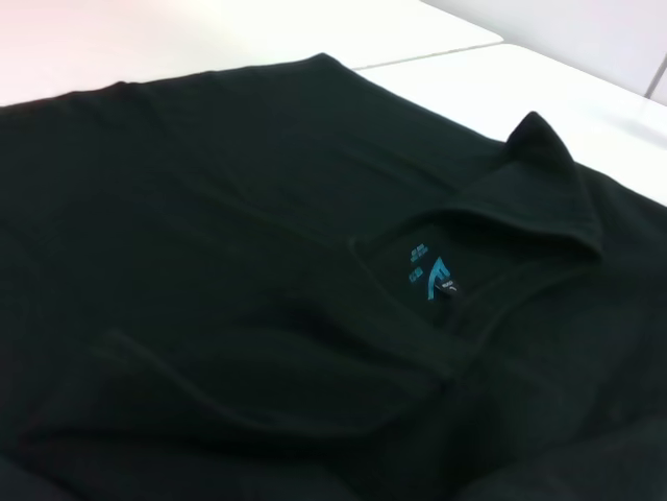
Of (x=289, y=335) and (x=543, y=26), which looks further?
(x=543, y=26)

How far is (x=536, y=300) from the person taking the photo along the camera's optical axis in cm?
36.0

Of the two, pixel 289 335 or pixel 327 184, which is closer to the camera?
pixel 289 335

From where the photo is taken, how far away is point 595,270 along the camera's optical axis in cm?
40.3

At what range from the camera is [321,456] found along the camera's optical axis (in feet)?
0.773

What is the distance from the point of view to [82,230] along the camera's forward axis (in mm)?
316

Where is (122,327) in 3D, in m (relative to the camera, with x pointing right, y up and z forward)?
(-0.085, -0.030, 0.267)

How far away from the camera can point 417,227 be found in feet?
1.300

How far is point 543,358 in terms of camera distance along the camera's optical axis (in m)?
0.317

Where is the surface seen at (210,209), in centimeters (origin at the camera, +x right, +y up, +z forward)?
(-6.6, 2.6, 35.9)

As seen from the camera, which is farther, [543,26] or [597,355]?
[543,26]

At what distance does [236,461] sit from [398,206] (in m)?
0.231

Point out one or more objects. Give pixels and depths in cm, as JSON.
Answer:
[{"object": "black shirt", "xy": [207, 208], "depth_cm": 36.0}, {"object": "blue label", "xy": [435, 273], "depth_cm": 35.8}]

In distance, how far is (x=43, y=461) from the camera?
0.686 feet

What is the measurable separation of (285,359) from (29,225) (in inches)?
5.64

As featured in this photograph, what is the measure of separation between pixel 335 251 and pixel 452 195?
0.129m

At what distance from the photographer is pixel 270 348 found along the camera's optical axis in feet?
0.905

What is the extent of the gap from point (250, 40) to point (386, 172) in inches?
10.31
